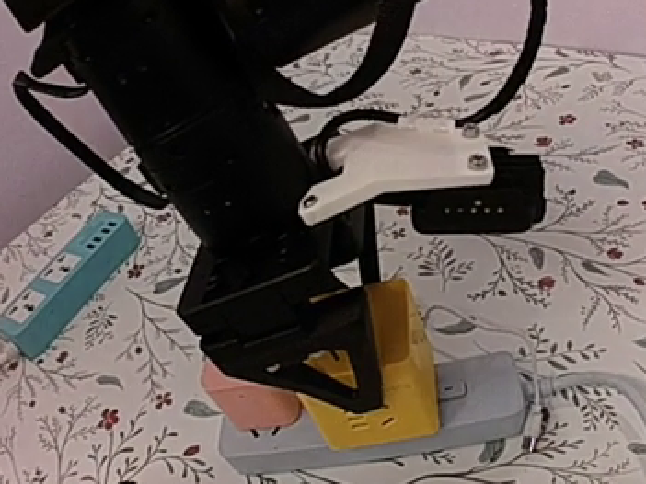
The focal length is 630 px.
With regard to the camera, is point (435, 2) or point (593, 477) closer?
point (593, 477)

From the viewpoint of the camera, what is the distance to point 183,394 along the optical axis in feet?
1.40

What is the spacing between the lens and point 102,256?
21.90 inches

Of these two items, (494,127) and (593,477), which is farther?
(494,127)

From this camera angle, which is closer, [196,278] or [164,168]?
[164,168]

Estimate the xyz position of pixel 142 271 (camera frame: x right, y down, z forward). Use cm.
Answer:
(-16.4, 2.8, 55.6)

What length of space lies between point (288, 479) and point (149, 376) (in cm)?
15.1

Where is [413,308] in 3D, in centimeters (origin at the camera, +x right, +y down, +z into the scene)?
(4.4, 3.2, 30.3)

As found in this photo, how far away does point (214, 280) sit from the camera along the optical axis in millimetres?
241

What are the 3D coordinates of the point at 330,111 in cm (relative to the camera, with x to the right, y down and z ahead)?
(0.7, -14.2, 67.6)

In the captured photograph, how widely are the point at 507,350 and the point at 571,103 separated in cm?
31.2

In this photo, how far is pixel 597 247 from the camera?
40.5 centimetres

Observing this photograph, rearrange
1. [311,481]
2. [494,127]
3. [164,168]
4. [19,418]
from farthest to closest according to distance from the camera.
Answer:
[494,127] → [19,418] → [311,481] → [164,168]

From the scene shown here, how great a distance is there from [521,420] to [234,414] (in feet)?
0.51

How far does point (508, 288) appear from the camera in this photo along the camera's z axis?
1.331ft

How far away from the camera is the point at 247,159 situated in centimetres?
22.5

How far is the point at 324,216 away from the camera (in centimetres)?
23.4

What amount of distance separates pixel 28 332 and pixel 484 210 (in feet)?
1.38

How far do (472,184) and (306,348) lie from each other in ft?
0.29

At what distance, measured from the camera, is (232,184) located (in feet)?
0.74

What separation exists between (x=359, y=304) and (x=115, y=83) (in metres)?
0.12

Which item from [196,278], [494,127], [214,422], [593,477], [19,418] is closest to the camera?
[196,278]

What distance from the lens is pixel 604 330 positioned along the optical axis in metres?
0.35
